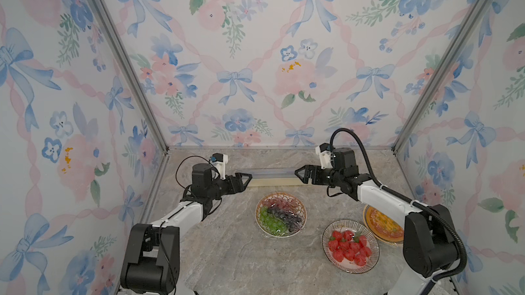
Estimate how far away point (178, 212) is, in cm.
58.7
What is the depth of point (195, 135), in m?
1.215
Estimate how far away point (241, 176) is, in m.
0.820
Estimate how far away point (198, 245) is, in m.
0.917
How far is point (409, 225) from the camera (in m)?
0.499
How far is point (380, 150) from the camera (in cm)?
124.2
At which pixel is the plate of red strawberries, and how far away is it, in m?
(351, 246), 0.871 m
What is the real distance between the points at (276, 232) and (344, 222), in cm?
27.2
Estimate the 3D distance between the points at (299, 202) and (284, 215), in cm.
9.7
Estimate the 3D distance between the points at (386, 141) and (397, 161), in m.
0.118
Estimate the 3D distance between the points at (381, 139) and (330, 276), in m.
0.762
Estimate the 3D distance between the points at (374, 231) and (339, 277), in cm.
22.3
